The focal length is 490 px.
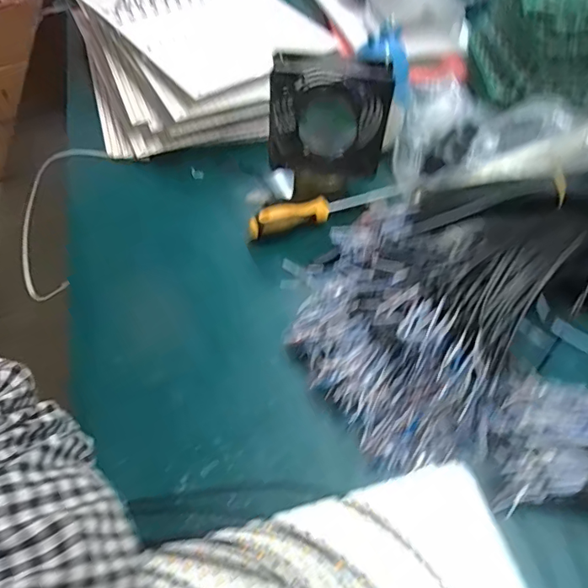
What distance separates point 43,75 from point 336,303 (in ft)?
4.786

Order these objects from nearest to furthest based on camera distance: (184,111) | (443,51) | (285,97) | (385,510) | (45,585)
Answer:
(45,585)
(385,510)
(285,97)
(184,111)
(443,51)

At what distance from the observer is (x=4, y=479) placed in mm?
261

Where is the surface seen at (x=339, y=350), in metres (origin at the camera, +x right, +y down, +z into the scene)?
(0.038, 0.048, 0.418)

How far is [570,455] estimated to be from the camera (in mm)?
350

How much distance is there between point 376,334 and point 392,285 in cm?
4.2

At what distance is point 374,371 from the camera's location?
400 mm

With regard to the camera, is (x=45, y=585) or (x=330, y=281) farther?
(x=330, y=281)

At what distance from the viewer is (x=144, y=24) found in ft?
2.146

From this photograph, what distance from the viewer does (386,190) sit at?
0.562 m

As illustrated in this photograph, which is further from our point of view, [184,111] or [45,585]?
[184,111]

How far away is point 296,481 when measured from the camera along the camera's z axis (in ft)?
1.212

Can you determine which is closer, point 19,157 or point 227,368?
point 227,368

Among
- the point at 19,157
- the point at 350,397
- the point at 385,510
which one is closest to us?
the point at 385,510

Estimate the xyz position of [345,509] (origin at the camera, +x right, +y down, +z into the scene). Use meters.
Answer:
(0.035, 0.146, 0.333)

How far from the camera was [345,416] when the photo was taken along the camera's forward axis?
1.300 ft

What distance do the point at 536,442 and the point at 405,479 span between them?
99 mm

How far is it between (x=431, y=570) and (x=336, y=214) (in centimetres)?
35.8

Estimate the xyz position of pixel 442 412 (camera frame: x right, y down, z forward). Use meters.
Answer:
(0.116, 0.092, 0.383)

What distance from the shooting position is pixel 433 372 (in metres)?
0.389

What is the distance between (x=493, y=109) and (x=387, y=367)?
0.401 meters

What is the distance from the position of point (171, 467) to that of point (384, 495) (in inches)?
6.23

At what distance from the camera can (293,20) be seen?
757 mm
